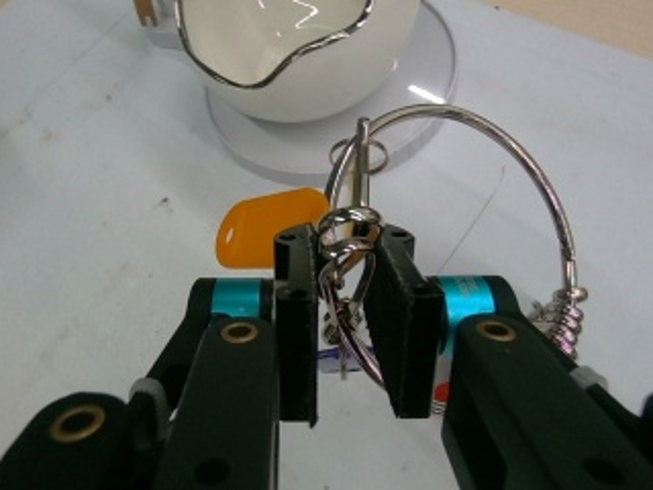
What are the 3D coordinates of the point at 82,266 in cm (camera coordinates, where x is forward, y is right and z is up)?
(27.3, -15.6, -1.4)

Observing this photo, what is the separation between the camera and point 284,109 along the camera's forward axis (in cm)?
23.3

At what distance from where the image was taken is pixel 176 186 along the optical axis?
288mm

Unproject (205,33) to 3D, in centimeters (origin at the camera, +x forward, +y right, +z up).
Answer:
(25.9, -7.3, 12.6)

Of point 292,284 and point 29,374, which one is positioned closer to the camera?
point 292,284

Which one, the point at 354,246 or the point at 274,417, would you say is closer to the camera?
the point at 274,417

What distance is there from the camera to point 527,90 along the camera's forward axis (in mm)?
281

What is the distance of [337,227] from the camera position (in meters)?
0.122

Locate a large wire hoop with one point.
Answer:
(513, 154)

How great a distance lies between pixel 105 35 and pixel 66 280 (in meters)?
0.221

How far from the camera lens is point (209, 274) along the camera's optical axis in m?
0.259

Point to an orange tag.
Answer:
(256, 231)

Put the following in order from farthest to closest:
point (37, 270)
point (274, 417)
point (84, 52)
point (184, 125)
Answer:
point (84, 52) → point (184, 125) → point (37, 270) → point (274, 417)

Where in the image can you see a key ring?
[352,225]

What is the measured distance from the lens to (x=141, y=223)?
0.280 meters

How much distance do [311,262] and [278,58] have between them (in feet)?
0.806

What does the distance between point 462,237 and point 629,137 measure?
0.111 metres

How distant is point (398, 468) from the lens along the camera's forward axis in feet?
0.681

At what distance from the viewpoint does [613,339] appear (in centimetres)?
21.9

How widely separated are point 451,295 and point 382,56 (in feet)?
0.577
